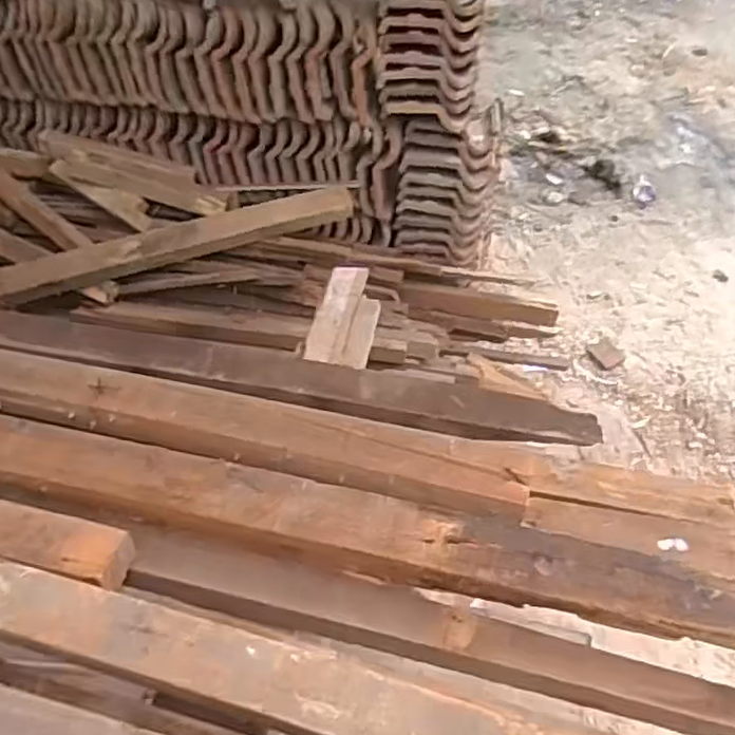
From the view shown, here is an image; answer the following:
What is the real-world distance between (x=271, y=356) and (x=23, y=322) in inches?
13.87

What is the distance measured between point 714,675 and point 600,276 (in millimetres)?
1387

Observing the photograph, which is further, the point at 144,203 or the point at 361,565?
the point at 144,203

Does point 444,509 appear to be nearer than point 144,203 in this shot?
Yes

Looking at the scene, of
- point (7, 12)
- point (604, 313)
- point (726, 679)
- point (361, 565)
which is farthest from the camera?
point (604, 313)

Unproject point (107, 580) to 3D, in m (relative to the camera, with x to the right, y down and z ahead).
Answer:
(-0.230, 0.188, 0.591)

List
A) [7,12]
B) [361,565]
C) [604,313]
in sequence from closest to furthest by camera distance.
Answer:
[361,565] < [7,12] < [604,313]

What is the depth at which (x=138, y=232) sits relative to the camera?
1.548 metres

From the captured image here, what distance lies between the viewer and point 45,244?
1602 mm

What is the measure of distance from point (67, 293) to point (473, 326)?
3.306 ft

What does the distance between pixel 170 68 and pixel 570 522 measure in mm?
1383

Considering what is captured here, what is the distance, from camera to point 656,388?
1965mm

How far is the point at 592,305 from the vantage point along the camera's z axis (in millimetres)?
2251

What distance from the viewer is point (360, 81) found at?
1.554 meters

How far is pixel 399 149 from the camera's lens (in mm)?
1657

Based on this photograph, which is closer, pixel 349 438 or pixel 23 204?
pixel 349 438

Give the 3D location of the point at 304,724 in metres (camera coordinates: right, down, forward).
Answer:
(-0.046, 0.264, 0.495)

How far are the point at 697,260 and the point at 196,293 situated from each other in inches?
73.37

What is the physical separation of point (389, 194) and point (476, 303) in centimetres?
36.2

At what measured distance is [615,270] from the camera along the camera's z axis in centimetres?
239.4

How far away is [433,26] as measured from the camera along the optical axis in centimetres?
145.9

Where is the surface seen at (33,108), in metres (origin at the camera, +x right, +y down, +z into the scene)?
(-0.853, -0.662, 1.707)

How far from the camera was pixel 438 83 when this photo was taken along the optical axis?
1.507 metres
